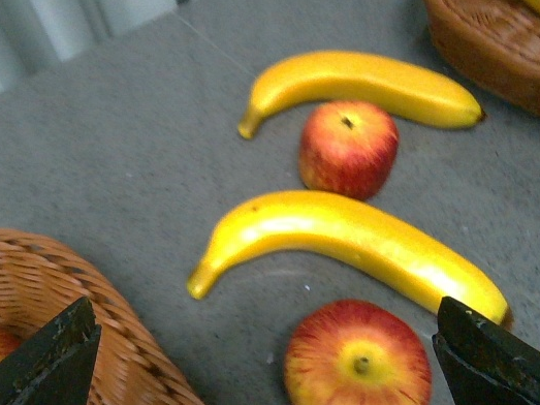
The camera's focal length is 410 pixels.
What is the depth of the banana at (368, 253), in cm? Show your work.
True span ≈ 15.6 cm
Edge pixels: (210, 240), (469, 262)
Apparent span = √((469 − 210)² + (262 − 240)²) = 260 px
Depth = focal length × true span ÷ apparent span = 410 × 15.6 ÷ 260 = 24.6 cm
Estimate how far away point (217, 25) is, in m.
0.459
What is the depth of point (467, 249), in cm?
27.7
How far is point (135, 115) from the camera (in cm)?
38.9
